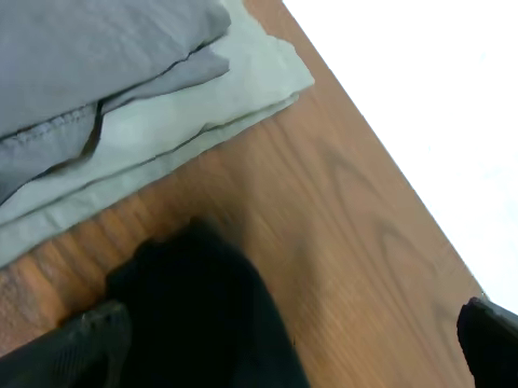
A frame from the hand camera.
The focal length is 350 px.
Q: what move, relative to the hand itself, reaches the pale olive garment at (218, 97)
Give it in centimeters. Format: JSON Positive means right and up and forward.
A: {"right_cm": -5.5, "up_cm": 2.4, "forward_cm": 18.4}
